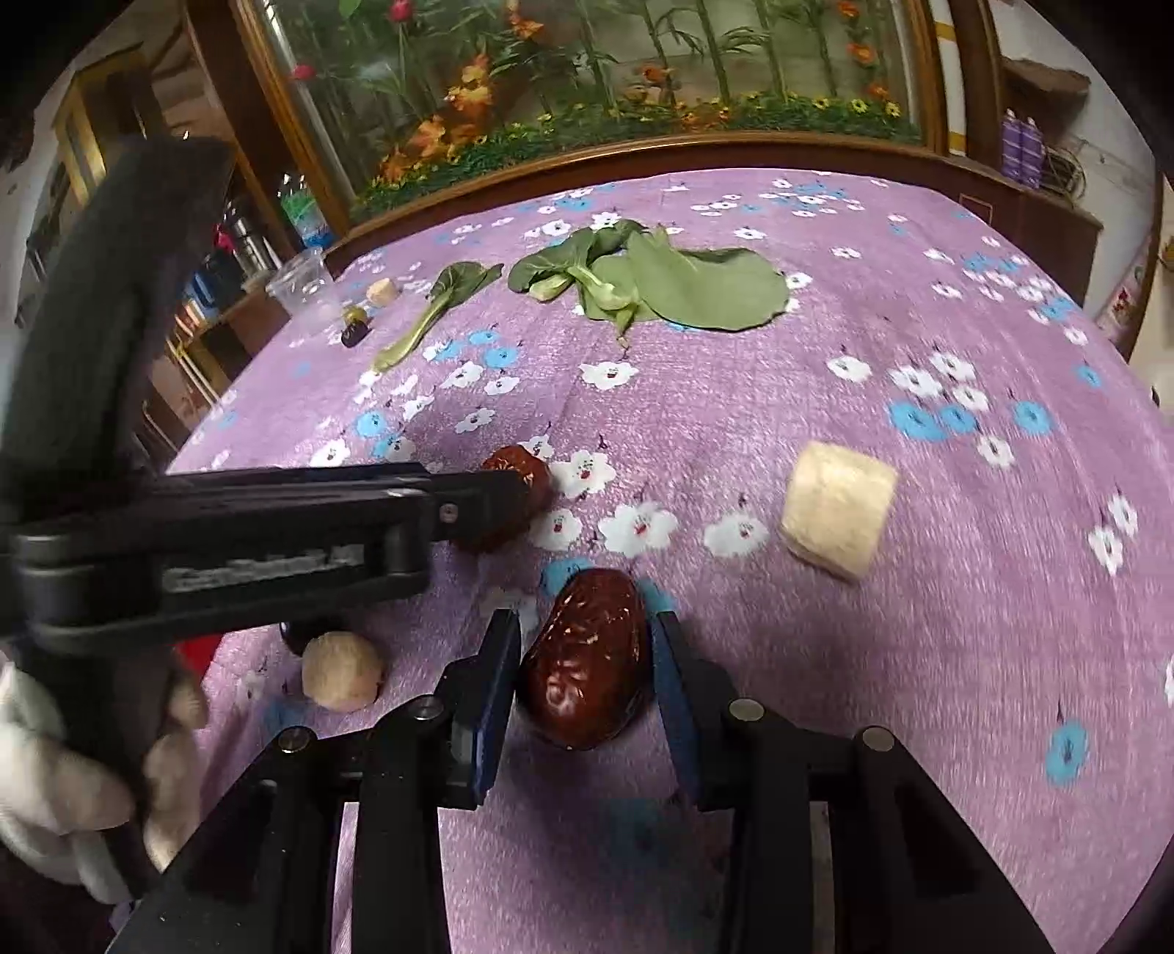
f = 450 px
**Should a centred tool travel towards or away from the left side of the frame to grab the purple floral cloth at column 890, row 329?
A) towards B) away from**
B

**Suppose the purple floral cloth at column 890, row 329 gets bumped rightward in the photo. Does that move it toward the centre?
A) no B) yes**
A

